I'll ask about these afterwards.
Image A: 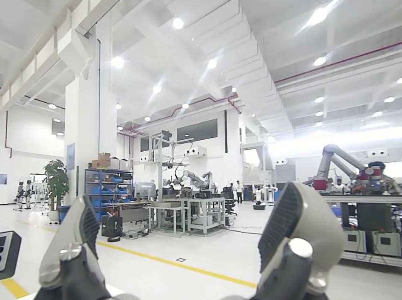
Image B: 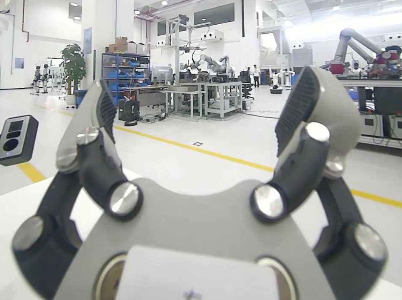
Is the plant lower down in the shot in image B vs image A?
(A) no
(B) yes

(A) no

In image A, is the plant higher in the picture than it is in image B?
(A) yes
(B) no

(B) no

